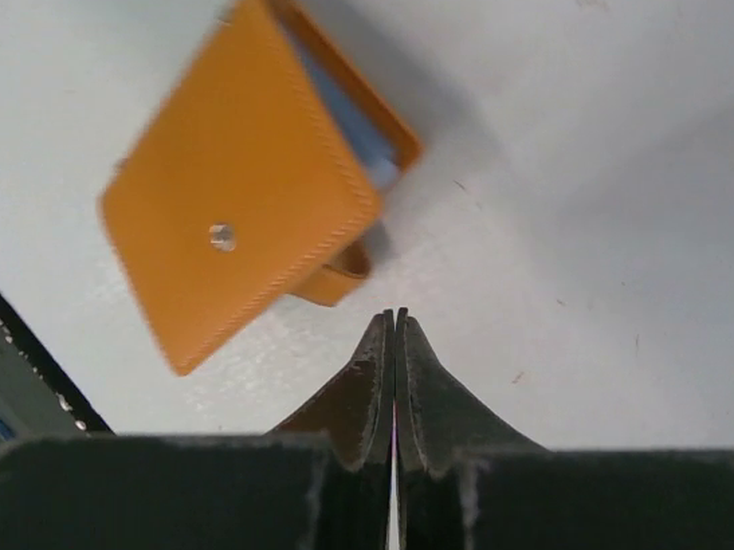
what is distance of pixel (x=278, y=38) to the camera
[cm] Roughly is fine. Tell me briefly.
Answer: Pixel (x=278, y=38) is at a depth of 16 cm.
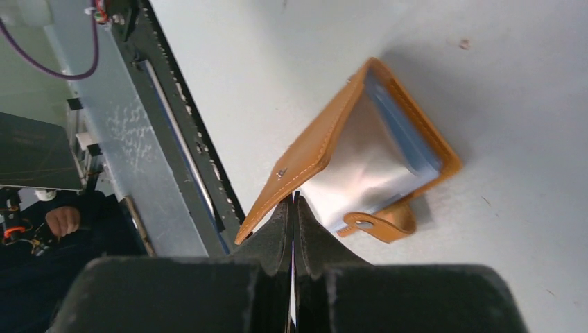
what is distance of pixel (x=247, y=73) to the camera
[cm] Roughly is fine. Tell me briefly.
Answer: Pixel (x=247, y=73) is at a depth of 24 cm.
